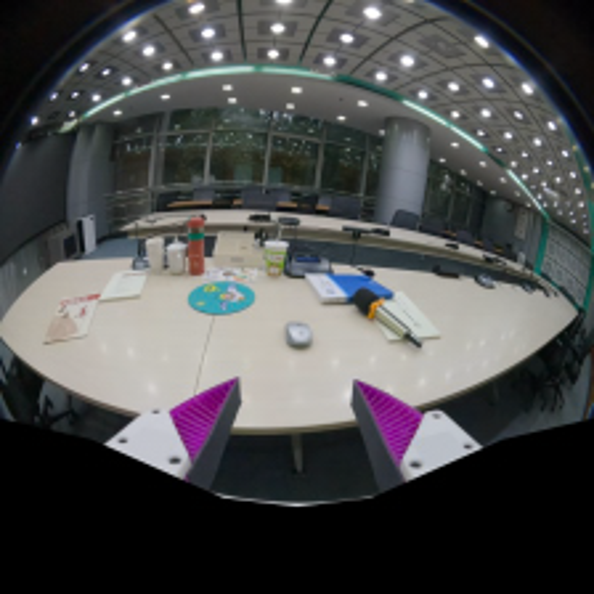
In this photo, of the mouse located at x=298, y=335 and the surface at x=369, y=165, the one closer to the camera is the mouse located at x=298, y=335.
The pale table located at x=160, y=346 appears at a camera distance of 0.48 metres.
The Euclidean distance from the pale table located at x=160, y=346 to the surface at x=369, y=165 measures 6.40 metres.
The z-distance from the camera to the surface at x=468, y=285 is 1.21 metres.
Looking through the camera, the round teal disc located at x=224, y=298 is about 0.71 metres away.
Relative to the camera, the surface at x=468, y=149 sits at a depth of 3.44 metres.
